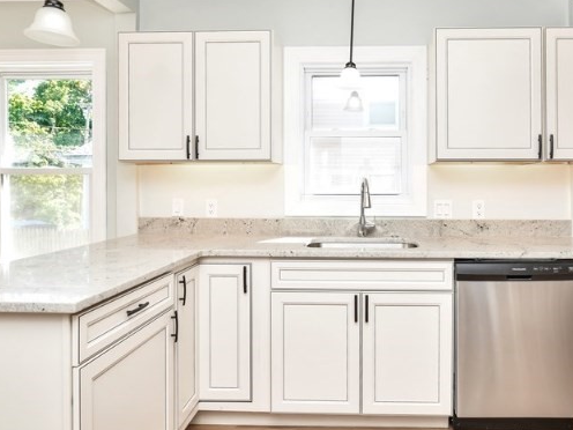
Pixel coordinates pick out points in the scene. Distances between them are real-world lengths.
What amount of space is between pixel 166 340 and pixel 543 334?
5.64 feet

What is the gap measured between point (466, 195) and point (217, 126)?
5.01 feet

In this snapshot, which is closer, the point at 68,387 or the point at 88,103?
the point at 68,387

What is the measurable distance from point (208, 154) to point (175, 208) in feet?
1.81

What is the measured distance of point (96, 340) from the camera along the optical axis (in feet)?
5.42

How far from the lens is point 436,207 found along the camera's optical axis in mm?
2944

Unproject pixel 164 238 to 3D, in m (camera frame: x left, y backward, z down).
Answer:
(0.70, -3.03, 0.14)

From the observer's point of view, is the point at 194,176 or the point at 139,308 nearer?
the point at 139,308

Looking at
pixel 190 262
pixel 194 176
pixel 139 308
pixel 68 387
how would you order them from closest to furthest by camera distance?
pixel 68 387, pixel 139 308, pixel 190 262, pixel 194 176

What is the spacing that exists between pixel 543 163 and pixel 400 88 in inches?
38.1

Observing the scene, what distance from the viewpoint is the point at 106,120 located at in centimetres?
322

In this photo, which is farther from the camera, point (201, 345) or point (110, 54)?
point (110, 54)

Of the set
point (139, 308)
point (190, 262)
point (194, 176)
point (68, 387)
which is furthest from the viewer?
point (194, 176)

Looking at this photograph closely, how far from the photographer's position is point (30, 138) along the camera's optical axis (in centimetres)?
338

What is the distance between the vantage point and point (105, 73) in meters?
3.21

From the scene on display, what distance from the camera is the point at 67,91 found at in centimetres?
334

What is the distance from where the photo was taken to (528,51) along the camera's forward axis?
2.51 m

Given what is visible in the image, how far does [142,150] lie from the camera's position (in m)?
2.89

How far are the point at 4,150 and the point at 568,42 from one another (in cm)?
346

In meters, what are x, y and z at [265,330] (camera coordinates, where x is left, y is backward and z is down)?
(0.09, -2.49, 0.56)

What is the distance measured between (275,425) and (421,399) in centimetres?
75

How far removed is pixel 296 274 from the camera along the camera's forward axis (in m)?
2.46

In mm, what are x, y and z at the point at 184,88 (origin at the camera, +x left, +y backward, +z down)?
(555, -2828, -705)
